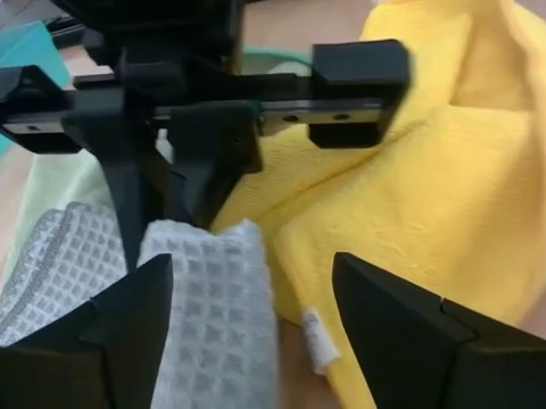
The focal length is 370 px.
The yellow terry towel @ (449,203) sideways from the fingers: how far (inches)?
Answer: Laterally, the yellow terry towel @ (449,203) lies away from the gripper tips by 3.2in right.
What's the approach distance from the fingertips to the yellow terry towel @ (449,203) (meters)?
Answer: In the gripper's forward direction, the gap from the tips to the yellow terry towel @ (449,203) measures 0.041m.
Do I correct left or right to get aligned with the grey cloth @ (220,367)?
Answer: The side of the gripper that the grey cloth @ (220,367) is on is the left.
